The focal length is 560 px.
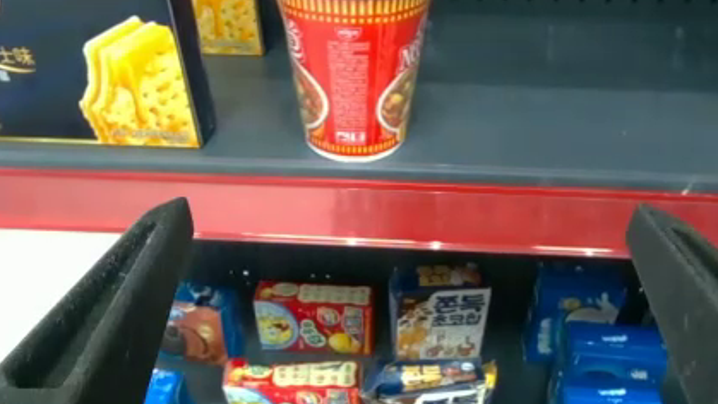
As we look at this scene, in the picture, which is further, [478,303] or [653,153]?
[478,303]

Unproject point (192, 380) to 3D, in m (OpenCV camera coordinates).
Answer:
(-0.197, 0.213, 0.650)

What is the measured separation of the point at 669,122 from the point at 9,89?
412mm

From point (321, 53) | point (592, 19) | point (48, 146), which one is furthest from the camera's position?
point (592, 19)

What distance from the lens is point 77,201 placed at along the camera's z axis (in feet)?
1.11

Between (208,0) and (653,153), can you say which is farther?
(208,0)

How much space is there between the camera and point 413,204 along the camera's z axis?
0.32 m

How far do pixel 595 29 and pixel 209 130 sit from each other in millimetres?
357

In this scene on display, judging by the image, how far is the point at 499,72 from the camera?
17.06 inches

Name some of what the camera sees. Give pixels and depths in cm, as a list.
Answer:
- cup noodle (352,48): 28.8 cm

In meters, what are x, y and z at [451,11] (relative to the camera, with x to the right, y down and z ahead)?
(0.088, -0.181, 0.550)

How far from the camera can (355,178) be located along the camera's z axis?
1.069 ft

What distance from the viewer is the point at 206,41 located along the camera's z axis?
1.503 feet

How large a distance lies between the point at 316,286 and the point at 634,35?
1.362 feet

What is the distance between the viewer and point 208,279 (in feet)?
2.28

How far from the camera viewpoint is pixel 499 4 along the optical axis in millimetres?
543

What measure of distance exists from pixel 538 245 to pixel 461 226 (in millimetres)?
46

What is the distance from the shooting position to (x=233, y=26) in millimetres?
448
